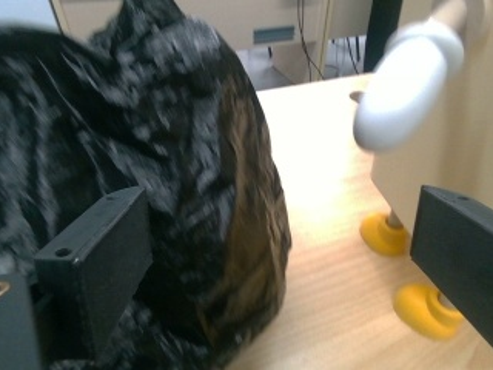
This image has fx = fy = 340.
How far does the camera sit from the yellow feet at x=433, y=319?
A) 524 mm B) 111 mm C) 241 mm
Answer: C) 241 mm
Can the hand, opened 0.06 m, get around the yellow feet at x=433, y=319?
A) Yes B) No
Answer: A) Yes
